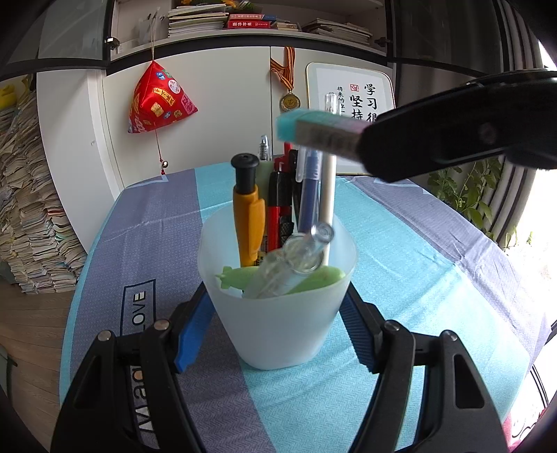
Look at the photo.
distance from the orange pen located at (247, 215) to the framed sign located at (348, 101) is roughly 39 centimeters
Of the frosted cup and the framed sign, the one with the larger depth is the framed sign.
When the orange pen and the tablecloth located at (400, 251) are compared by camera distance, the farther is the tablecloth.
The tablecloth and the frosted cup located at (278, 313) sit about 20 centimeters from each other.
